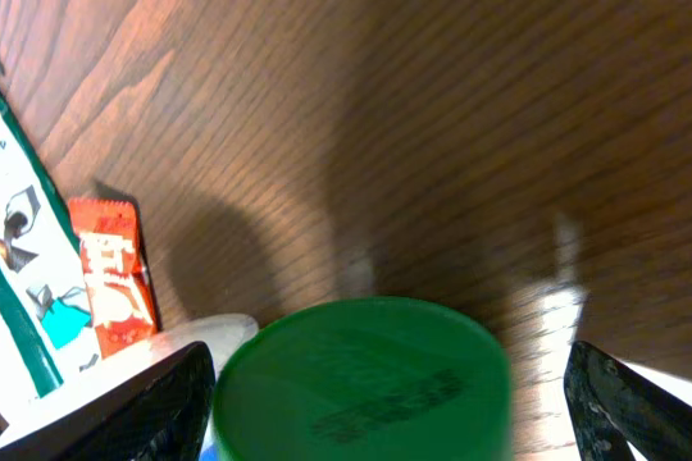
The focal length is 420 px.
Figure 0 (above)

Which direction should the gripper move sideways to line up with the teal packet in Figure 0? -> left
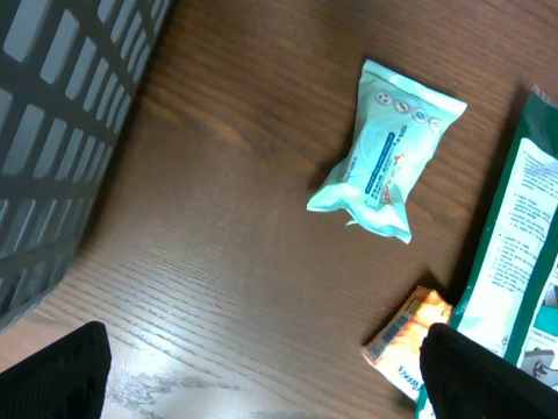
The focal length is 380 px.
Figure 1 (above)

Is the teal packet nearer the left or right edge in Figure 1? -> right
